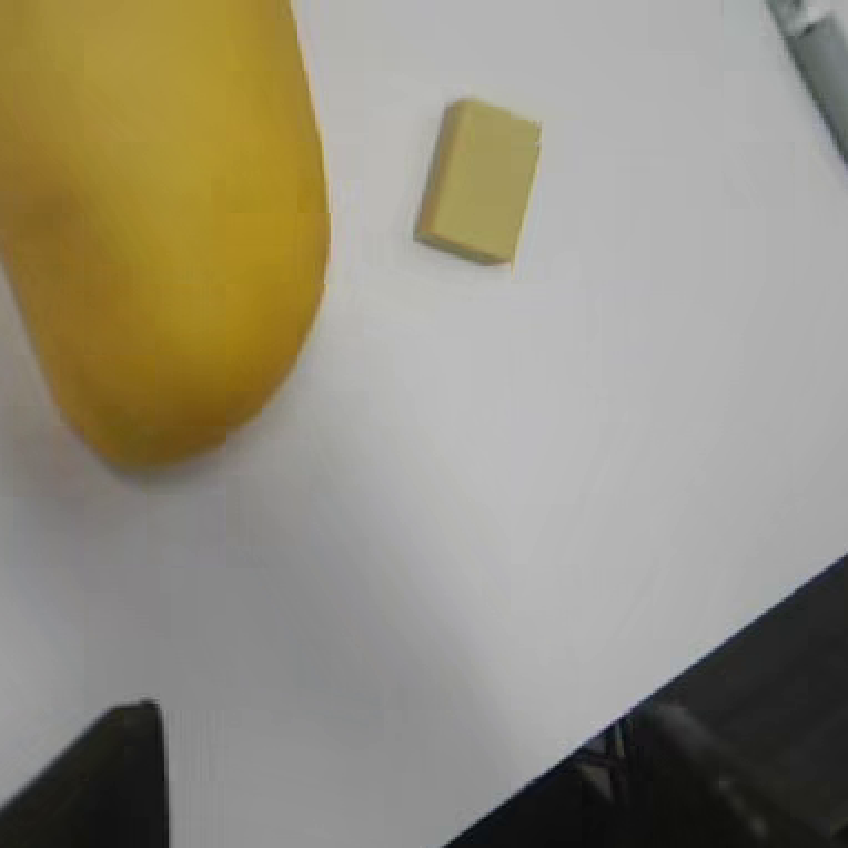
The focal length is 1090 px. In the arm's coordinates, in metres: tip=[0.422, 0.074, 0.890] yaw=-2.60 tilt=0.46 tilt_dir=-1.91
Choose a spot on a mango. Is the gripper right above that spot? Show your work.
Mango: at (129, 223)
Spot straight below the gripper: (181, 601)
Error right in the image ~ -0.017 m
Error up in the image ~ 0.070 m
Image right, in the arm's axes = (cos(yaw), sin(yaw)) = (cos(-2.60), sin(-2.60)) = (-0.857, -0.516)
Image up, in the arm's axes = (-sin(yaw), cos(yaw)) = (0.516, -0.857)
Move = error right * image right + error up * image up = -0.017 * (-0.857, -0.516) + 0.070 * (0.516, -0.857) = (0.051, -0.051) m
Goal = tip + move = (0.422, 0.074) + (0.051, -0.051) = (0.473, 0.023) m
Distance to move = sqrt(0.051**2 + (-0.051)**2) = 0.072 m
Lined up (within 0.02 m)? 0.072 >= 0.02, so no
